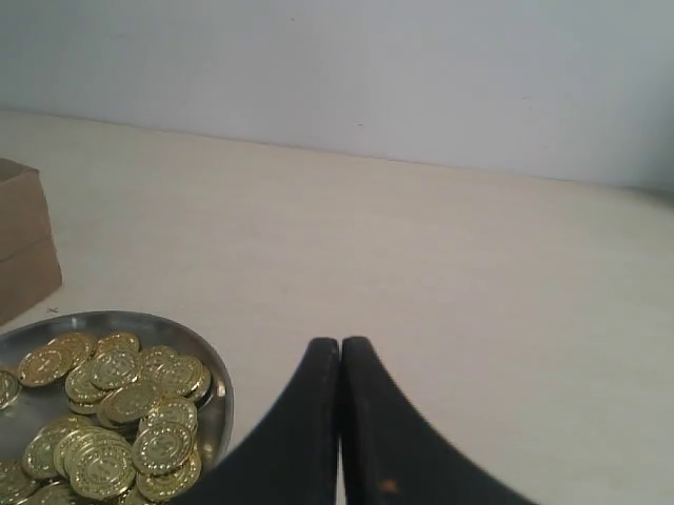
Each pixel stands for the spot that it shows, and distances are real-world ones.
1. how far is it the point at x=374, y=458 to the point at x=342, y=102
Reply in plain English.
The distance is about 63.1 centimetres.
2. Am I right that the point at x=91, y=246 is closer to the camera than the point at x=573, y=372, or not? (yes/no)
no
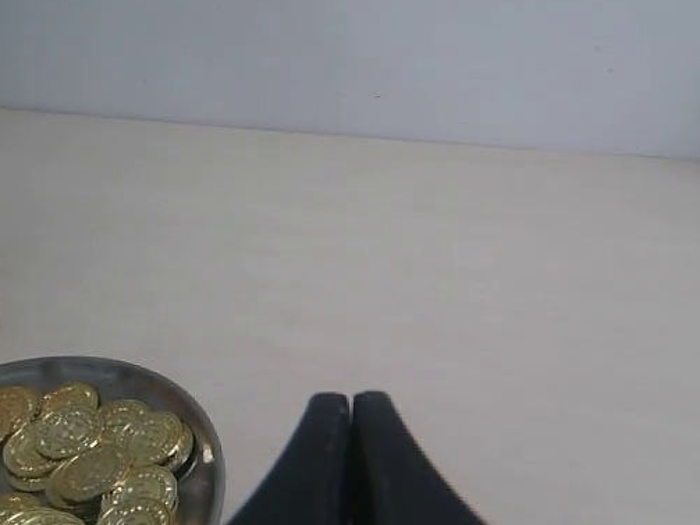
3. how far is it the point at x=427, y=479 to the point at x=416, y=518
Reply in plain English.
The distance is about 0.9 centimetres.
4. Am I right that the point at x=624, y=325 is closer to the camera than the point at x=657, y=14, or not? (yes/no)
yes
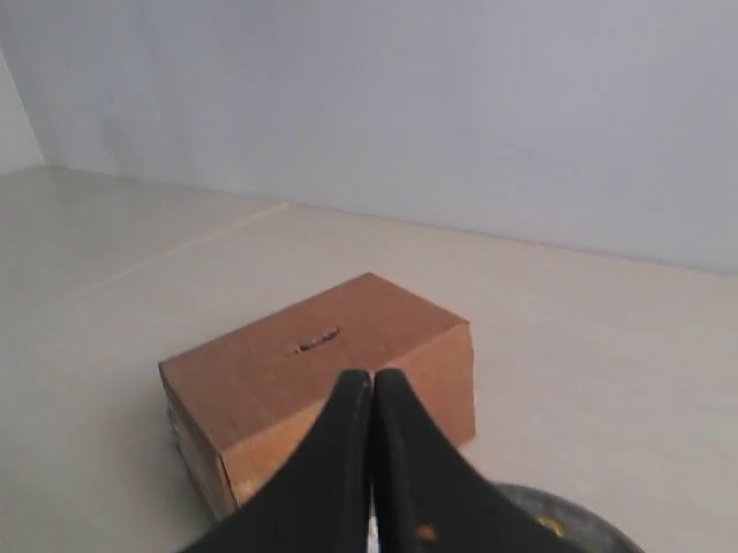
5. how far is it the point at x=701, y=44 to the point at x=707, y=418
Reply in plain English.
The distance is about 34.7 centimetres.
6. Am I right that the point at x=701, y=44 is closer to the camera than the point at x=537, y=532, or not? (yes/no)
no
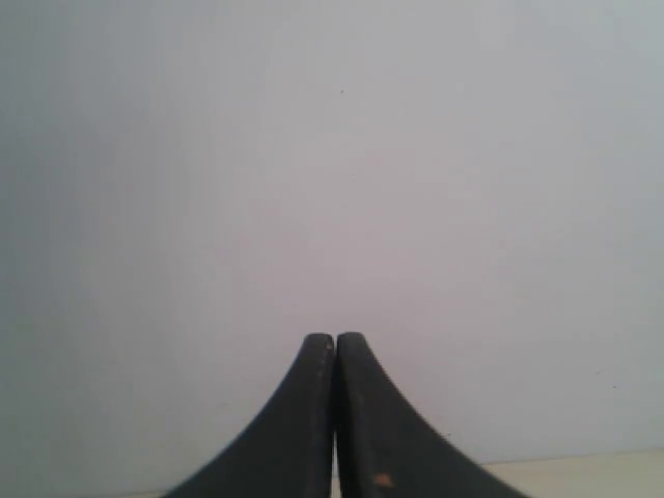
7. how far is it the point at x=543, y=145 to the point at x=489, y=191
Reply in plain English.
The distance is about 6.6 centimetres.
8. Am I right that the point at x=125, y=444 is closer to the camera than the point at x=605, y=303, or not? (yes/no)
no
